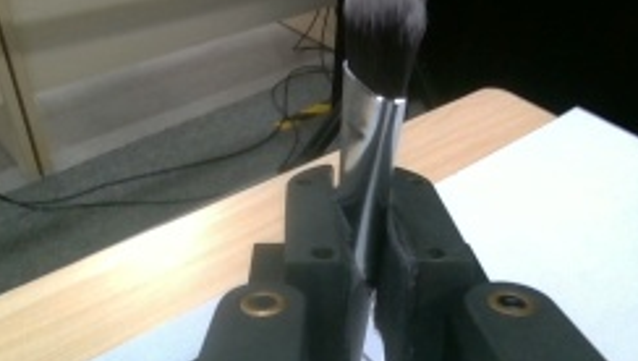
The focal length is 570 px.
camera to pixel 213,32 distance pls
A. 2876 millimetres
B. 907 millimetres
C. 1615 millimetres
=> C.
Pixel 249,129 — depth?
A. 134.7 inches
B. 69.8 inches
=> B.
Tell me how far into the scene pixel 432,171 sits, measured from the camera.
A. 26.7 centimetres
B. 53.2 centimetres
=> B.
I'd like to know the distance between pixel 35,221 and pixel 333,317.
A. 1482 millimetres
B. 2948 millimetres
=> A.
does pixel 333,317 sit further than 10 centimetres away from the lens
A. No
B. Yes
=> A.
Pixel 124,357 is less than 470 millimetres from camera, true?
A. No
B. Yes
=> B.
